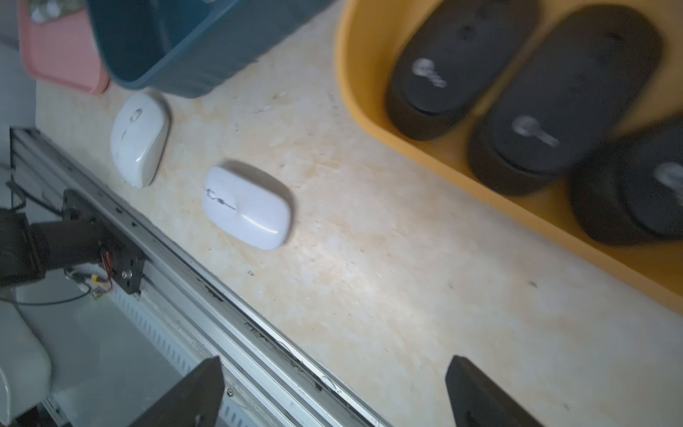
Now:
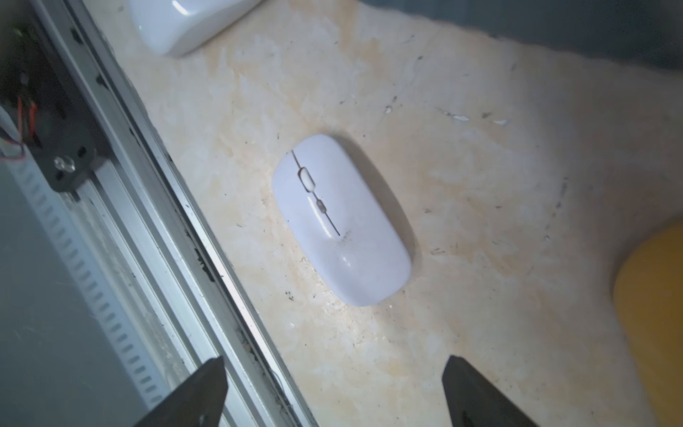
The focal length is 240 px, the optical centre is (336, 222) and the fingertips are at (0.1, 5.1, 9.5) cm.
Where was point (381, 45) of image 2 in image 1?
[218, 106]
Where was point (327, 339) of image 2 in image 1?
[282, 287]
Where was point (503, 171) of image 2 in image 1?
[300, 114]
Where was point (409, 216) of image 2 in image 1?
[275, 175]
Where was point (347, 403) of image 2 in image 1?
[317, 326]
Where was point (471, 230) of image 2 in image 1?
[306, 157]
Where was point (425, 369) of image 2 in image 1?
[341, 264]
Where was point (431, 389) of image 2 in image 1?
[353, 275]
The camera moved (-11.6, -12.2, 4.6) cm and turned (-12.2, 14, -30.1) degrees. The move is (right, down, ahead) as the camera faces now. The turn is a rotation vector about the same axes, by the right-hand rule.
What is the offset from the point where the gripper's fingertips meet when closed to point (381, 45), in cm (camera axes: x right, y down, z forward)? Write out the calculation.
In image 1: (218, 106)
Lens distortion: small
With the camera's turn undone = (218, 106) rotated by (12.2, -14, 30.1) degrees = (227, -68)
Parallax in x = 227 - 381 = -154 px
Pixels from centre = 227 - 336 = -109 px
Depth = (focal length * move right - pixels from centre * move ahead) / parallax = (240 * (-11.6) - (-109) * 4.6) / (-154) = (-2784 - (-501.4)) / (-154) = -2282.6 / (-154) = 14.8 cm
Right of the camera ~ 2.8 cm
Down from the camera ~ -10.3 cm
Offset = (right, down, depth) - fingertips = (2.8, -10.3, 14.8) - (0.1, 5.1, 9.5) = (2.7, -15.4, 5.3) cm
Would closing now pinch that exact spot? no
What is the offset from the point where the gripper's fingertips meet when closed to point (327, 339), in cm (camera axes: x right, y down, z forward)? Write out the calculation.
In image 1: (282, 287)
Lens distortion: small
With the camera's turn undone = (282, 287) rotated by (12.2, -14, 30.1) degrees = (205, 186)
Parallax in y = 186 - 339 = -153 px
Pixels from centre = 186 - 222 = -36 px
Depth = (focal length * move down - pixels from centre * move ahead) / parallax = (240 * (-12.2) - (-36) * 4.6) / (-153) = (-2928 - (-165.6)) / (-153) = -2762.4 / (-153) = 18.1 cm
Right of the camera ~ -0.7 cm
Down from the camera ~ 8.2 cm
Offset = (right, down, depth) - fingertips = (-0.7, 8.2, 18.1) - (0.1, 5.1, 9.5) = (-0.8, 3.1, 8.6) cm
Would closing now pinch that exact spot? no
